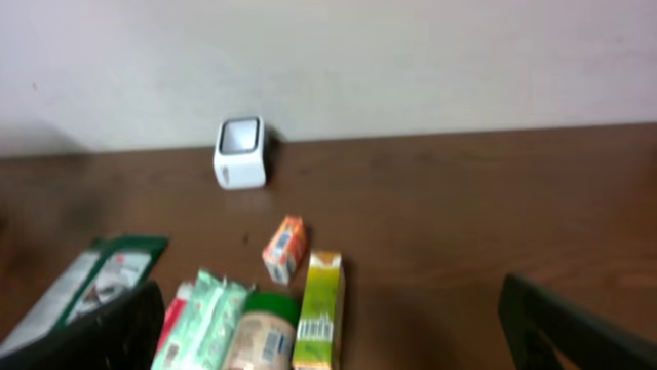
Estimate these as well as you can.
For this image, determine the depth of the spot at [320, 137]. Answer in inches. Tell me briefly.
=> Seen from the camera, the spot at [320, 137] lies at a depth of 27.6 inches.
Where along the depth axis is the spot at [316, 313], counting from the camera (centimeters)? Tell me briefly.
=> Seen from the camera, the spot at [316, 313] lies at a depth of 34.1 centimeters.
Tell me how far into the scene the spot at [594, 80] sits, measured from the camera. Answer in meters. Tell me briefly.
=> The camera is separated from the spot at [594, 80] by 0.578 meters.
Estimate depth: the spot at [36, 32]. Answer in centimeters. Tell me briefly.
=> The distance from the camera to the spot at [36, 32] is 60.6 centimeters.
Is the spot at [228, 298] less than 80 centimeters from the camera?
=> yes
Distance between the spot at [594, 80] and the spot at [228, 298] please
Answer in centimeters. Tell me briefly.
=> The distance separating the spot at [594, 80] and the spot at [228, 298] is roughly 69.4 centimeters.
